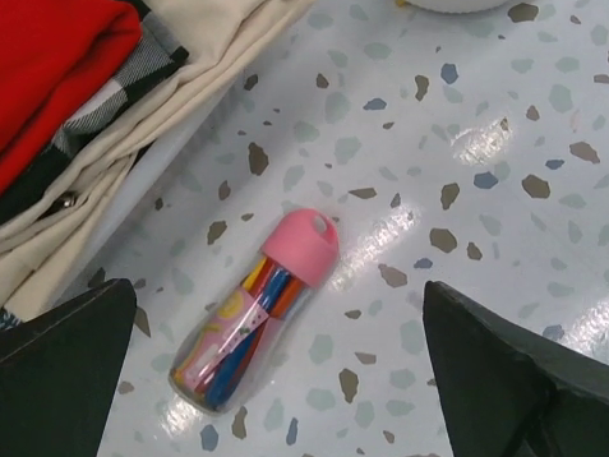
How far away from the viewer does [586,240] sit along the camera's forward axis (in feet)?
1.04

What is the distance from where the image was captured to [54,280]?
23.2cm

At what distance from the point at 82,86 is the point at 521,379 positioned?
19.9cm

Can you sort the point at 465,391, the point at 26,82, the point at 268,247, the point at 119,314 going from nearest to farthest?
1. the point at 465,391
2. the point at 119,314
3. the point at 26,82
4. the point at 268,247

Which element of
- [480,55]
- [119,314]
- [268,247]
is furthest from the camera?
[480,55]

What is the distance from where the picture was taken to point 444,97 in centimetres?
34.5

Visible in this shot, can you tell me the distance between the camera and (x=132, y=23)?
0.707 feet

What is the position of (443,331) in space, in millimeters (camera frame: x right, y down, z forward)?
(36, 27, 130)

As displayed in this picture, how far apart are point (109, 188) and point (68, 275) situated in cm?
4.5

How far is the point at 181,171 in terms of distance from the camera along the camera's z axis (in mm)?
357

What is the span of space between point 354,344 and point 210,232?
0.404 feet

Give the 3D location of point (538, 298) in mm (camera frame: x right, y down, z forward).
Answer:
(147, 44, 314)

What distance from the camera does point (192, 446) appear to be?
1.058ft

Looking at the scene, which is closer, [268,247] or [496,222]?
[268,247]

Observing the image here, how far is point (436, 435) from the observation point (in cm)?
30.7

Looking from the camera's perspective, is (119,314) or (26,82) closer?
(119,314)

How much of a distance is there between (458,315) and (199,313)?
248 mm

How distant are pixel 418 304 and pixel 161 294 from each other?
17.2cm

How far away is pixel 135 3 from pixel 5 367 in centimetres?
23.6

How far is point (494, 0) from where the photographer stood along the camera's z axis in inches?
12.70

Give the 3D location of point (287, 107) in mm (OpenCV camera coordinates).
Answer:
(-12, -87, 357)

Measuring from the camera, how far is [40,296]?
23.0cm

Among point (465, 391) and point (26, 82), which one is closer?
point (465, 391)
